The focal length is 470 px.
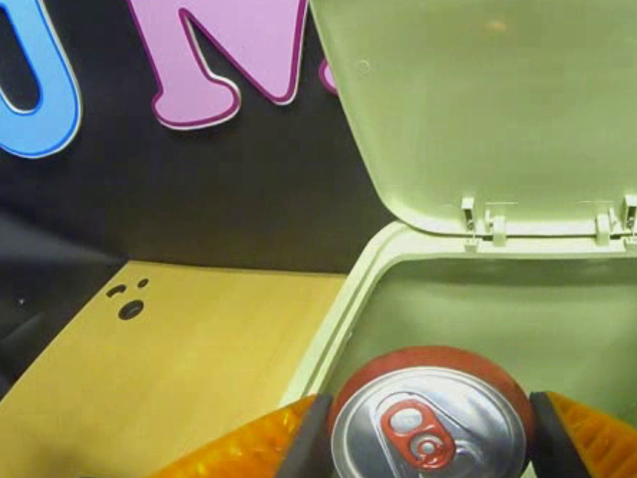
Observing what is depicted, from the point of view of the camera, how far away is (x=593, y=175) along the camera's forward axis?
18.7cm

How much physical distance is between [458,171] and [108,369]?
2.095 feet

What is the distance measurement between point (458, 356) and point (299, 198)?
1.337 feet

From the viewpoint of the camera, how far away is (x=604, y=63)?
5.74 inches

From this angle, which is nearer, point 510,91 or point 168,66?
point 510,91

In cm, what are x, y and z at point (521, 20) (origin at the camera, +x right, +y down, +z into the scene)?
(7.5, -9.7, 14.9)

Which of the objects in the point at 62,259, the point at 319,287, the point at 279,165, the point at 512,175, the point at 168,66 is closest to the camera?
the point at 512,175

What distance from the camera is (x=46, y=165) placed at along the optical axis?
618 mm

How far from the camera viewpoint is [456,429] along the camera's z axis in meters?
0.12

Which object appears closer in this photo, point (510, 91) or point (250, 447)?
point (250, 447)

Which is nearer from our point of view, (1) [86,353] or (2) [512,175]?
(2) [512,175]

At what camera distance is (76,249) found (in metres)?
0.85

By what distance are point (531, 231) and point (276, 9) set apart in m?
0.28

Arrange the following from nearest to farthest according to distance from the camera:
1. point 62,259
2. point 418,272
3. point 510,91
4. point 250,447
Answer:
point 250,447 → point 510,91 → point 418,272 → point 62,259

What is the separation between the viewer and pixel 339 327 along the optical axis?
212 millimetres

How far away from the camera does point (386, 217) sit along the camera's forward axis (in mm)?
507

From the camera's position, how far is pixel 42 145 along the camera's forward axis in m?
0.55

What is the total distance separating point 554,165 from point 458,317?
153 mm

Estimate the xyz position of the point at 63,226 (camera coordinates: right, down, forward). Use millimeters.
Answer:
(-487, -18, 775)

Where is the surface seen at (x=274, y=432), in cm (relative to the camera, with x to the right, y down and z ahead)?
(-1.6, 6.6, 13.0)

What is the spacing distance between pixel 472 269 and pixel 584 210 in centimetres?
8.0

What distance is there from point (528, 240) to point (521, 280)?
0.04m

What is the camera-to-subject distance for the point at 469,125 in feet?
0.64
